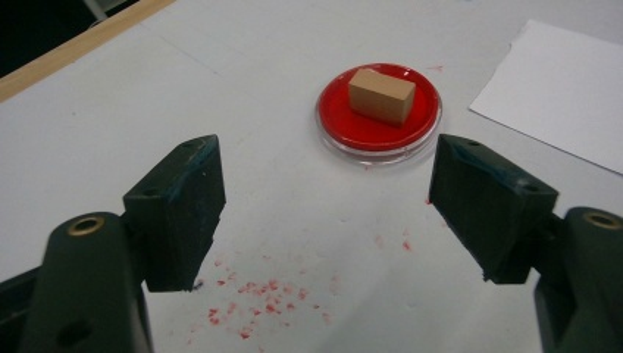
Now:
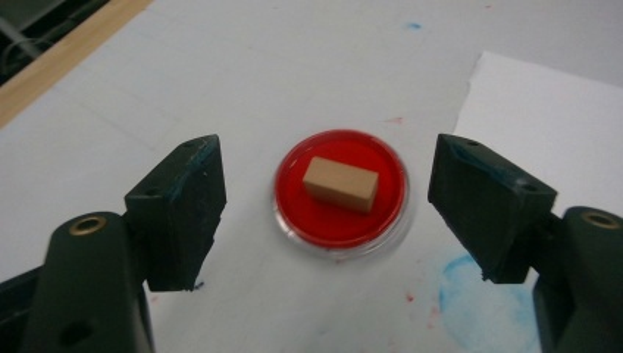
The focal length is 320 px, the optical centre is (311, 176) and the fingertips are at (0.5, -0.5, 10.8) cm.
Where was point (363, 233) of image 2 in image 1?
[393, 140]
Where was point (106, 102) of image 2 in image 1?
[182, 37]
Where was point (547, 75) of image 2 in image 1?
[589, 43]
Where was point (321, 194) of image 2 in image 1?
[360, 103]
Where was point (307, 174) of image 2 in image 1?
[353, 80]
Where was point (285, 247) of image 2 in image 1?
[321, 151]
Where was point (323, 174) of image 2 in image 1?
[366, 81]
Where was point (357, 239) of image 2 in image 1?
[387, 143]
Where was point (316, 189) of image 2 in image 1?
[357, 92]
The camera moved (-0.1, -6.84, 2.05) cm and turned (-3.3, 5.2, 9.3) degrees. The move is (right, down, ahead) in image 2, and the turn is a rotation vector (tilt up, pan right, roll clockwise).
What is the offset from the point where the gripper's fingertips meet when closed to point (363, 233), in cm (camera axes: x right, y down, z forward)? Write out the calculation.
In image 1: (393, 140)
Lens distortion: small
Corrected for the turn = (393, 140) rotated by (3.3, -5.2, -9.3) degrees = (355, 112)
Disparity in y = 112 - 233 = -121 px
Pixels from centre = 112 - 176 = -64 px
Depth = (focal length × move down - pixels from centre × move ahead) / disparity = (320 × (-6.84) - (-64) × 2.05) / (-121) = (-2188.8 - (-131.2)) / (-121) = -2057.6 / (-121) = 17.0 cm
Right of the camera = (x - centre x) × depth / focal length = (363 - 311) × 17.0 / 320 = 2.8 cm
Down from the camera = (y - centre y) × depth / focal length = (233 - 176) × 17.0 / 320 = 3.0 cm
Offset = (right, down, depth) - fingertips = (2.8, 3.0, 17.0) - (0.5, -0.5, 10.8) = (2.3, 3.5, 6.2) cm
Between the fingers? no
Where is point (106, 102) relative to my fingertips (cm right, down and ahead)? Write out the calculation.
In image 1: (182, 37)
Lens distortion: small
Corrected for the turn = (182, 37) rotated by (3.3, -5.2, -9.3) degrees = (119, 35)
Disparity in y = 35 - 102 = -67 px
Pixels from centre = 35 - 176 = -141 px
Depth = (focal length × move down - pixels from centre × move ahead) / disparity = (320 × (-6.84) - (-141) × 2.05) / (-67) = (-2188.8 - (-289.05)) / (-67) = -1899.75 / (-67) = 28.4 cm
Right of the camera ≈ -18.4 cm
Down from the camera ≈ -6.7 cm
Offset = (right, down, depth) - fingertips = (-18.4, -6.7, 28.4) - (0.5, -0.5, 10.8) = (-18.9, -6.2, 17.6) cm
Between the fingers? no
